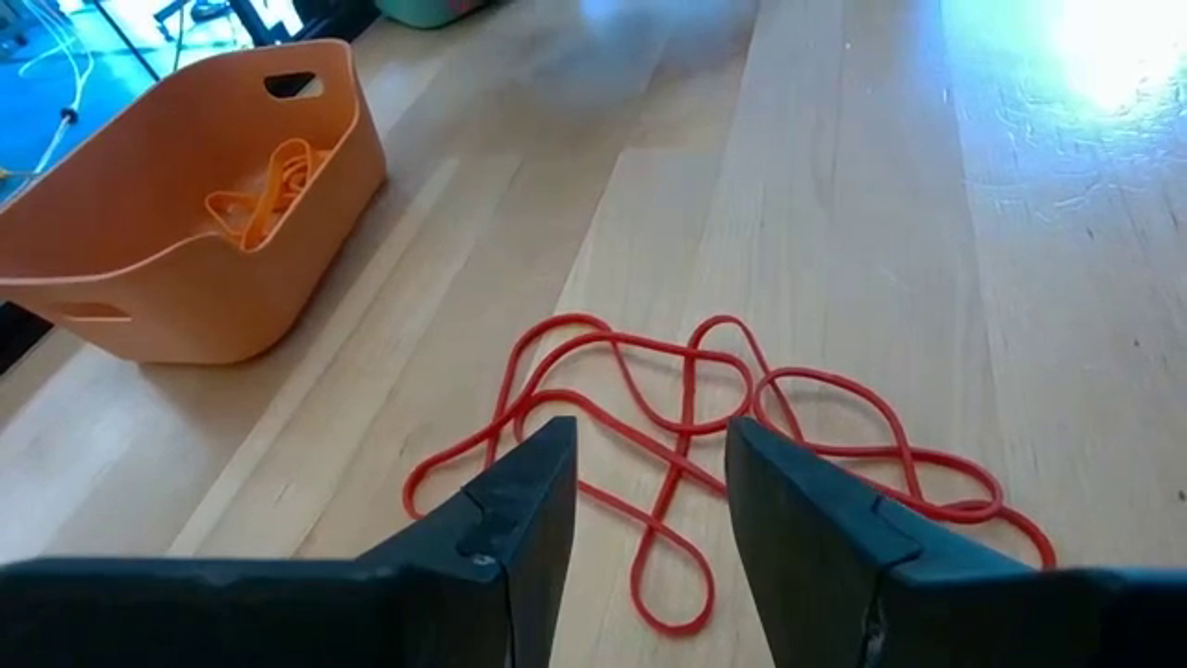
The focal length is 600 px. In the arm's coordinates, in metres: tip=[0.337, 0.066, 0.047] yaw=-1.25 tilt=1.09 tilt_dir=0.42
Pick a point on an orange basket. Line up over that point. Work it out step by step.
Orange basket: at (177, 212)
Spot straight below the gripper: (684, 565)
Gap right in the image ≈ -0.218 m
Gap up in the image ≈ 0.172 m
Image right, in the arm's axes = (cos(yaw), sin(yaw)) = (cos(-1.25), sin(-1.25)) = (0.315, -0.949)
Image up, in the arm's axes = (-sin(yaw), cos(yaw)) = (0.949, 0.315)
Move = gap right × image right + gap up × image up = -0.218 × (0.315, -0.949) + 0.172 × (0.949, 0.315) = (0.095, 0.261) m
Target = tip + move = (0.337, 0.066) + (0.095, 0.261) = (0.432, 0.327) m
Distance to move = √(0.095² + 0.261²) = 0.278 m
Lined up to begin with (within 0.02 m)? 0.278 ≥ 0.02, so no
